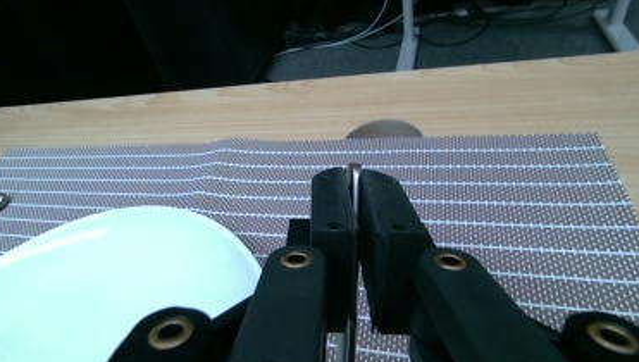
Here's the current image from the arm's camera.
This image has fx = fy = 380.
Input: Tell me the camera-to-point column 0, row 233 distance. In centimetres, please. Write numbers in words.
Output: Twenty-five centimetres
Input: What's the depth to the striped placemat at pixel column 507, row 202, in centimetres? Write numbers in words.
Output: Eighteen centimetres
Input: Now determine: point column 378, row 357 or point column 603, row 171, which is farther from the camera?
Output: Point column 603, row 171
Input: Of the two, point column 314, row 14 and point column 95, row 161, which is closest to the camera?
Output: Point column 95, row 161
